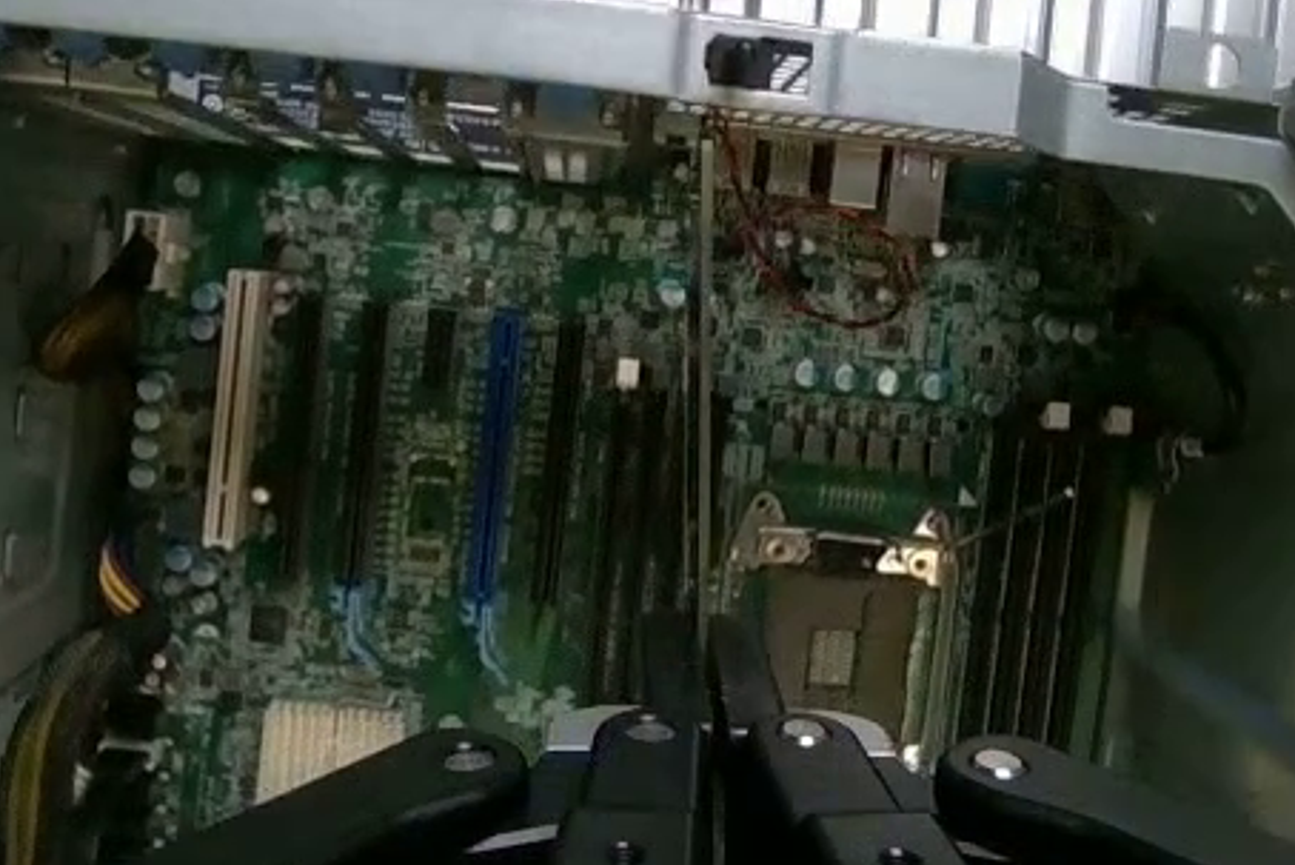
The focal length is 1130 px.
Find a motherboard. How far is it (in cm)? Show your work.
Position in the image: (429, 412)
Edges: (128, 498), (992, 473)
Span in pixels = sqrt((992 - 128)^2 + (498 - 473)^2) = 864 px
Real span: about 27.9 cm
Distance from the camera = focal length * real span / span in pixels = 1130 * 27.9 / 864 = 36.5 cm
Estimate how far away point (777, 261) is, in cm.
36.1
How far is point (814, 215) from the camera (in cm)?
35.8
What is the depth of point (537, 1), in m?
0.207
